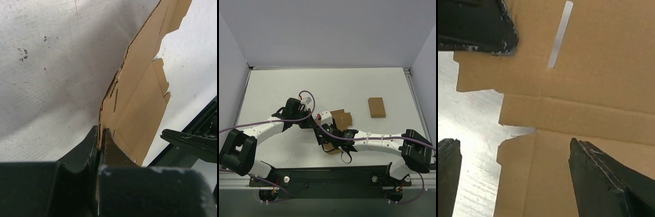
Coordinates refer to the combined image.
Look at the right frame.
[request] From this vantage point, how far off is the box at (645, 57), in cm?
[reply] 18.7 cm.
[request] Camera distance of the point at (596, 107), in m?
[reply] 0.201 m.
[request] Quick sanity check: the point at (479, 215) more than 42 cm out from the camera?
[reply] No.
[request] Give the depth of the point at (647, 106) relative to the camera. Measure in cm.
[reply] 20.6 cm.
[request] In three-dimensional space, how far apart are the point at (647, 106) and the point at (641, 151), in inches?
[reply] 1.4 in.
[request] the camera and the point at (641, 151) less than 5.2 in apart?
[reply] No.
